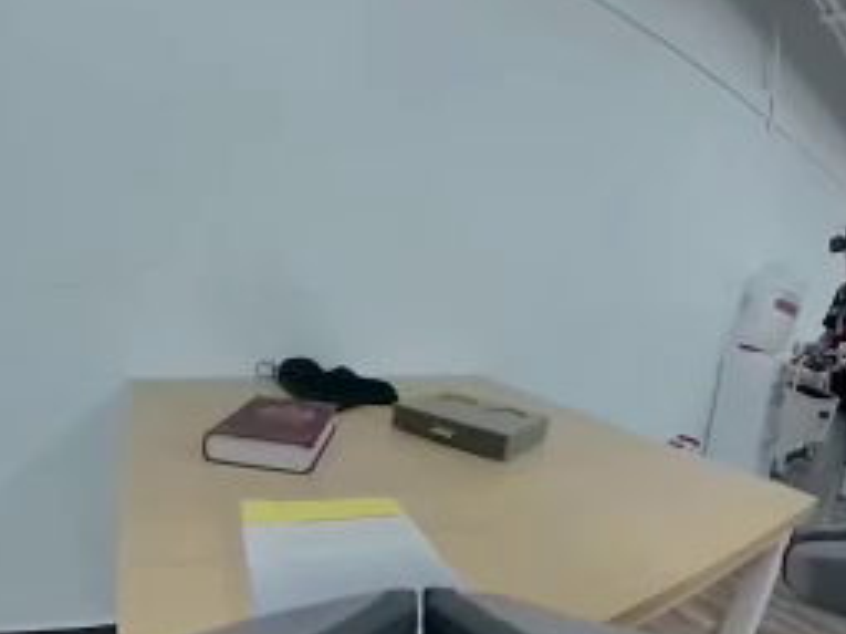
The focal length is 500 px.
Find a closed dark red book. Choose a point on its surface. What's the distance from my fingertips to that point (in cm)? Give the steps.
Where the fingertips would meet: pixel (443, 584), depth ≈ 11.0 cm
Closed dark red book: pixel (270, 436), depth ≈ 68.4 cm
Ahead = object depth − fingertip depth = 68.4 − 11.0 = 57.4 cm
Right of the fingertips ≈ -20.3 cm
Down from the fingertips ≈ 6.3 cm
Distance = √(ahead² + right² + down²) = √(57.4² + (-20.3)² + 6.3²) = 61.2 cm
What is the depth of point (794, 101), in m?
2.460
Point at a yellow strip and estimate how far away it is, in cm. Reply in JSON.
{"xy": [323, 509], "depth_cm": 55.1}
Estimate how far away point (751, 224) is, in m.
2.327
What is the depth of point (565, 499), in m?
0.675
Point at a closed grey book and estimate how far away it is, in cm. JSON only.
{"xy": [469, 429], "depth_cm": 83.2}
